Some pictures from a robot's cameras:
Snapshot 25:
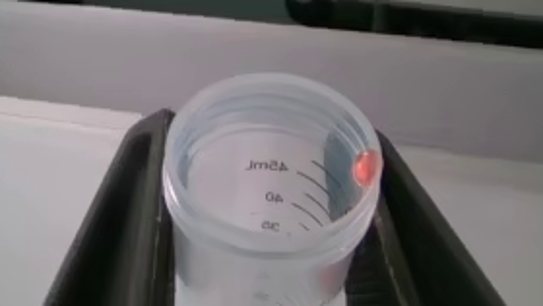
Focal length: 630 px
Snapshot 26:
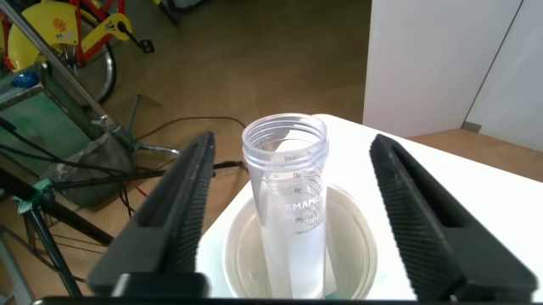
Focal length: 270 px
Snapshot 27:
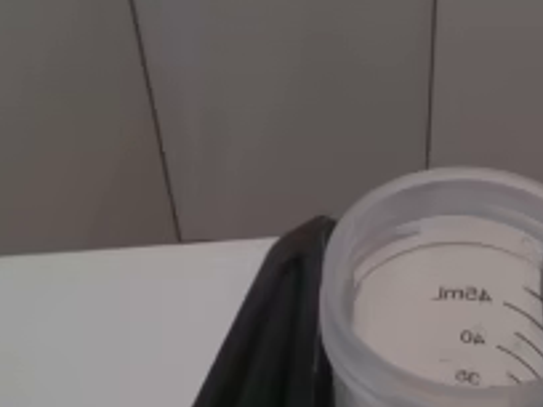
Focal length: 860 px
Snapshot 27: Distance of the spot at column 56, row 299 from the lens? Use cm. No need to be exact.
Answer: Looks like 38 cm.
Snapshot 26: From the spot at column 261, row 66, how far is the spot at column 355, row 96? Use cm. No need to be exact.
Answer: My estimate is 68 cm.
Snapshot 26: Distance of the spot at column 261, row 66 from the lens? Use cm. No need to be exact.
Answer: 182 cm.
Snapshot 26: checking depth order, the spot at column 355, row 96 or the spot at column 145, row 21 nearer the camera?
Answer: The spot at column 355, row 96, it seems.
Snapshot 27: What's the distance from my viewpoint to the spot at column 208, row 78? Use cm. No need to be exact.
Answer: Its depth is about 125 cm.
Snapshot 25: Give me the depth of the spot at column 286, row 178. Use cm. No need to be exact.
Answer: About 12 cm.
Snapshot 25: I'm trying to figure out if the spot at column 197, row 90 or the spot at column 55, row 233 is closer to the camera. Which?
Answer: The spot at column 55, row 233, I think.
